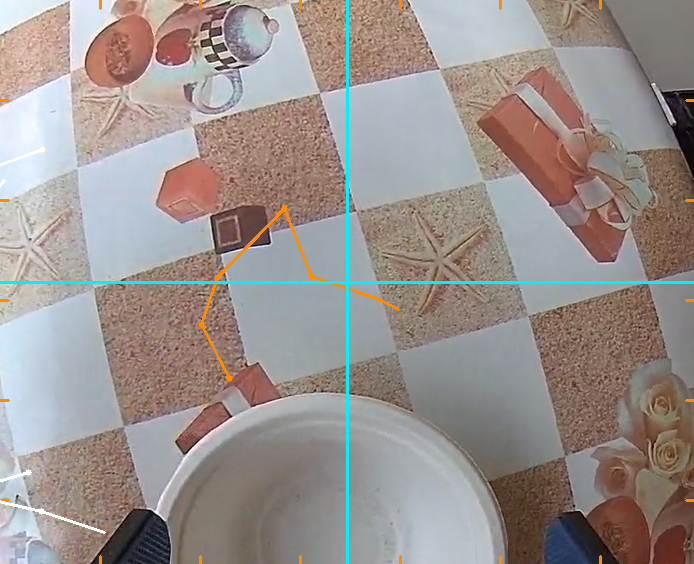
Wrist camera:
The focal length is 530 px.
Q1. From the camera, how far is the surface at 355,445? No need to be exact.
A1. 8 inches.

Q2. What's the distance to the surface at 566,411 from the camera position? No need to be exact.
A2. It's roughly 9 inches from the lens.

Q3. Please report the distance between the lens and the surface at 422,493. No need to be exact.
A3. Maybe 8 inches.

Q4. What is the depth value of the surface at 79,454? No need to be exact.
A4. That's 9 inches.

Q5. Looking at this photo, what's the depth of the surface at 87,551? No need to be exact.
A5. About 8 inches from the camera.

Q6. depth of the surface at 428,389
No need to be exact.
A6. 9 inches or so.

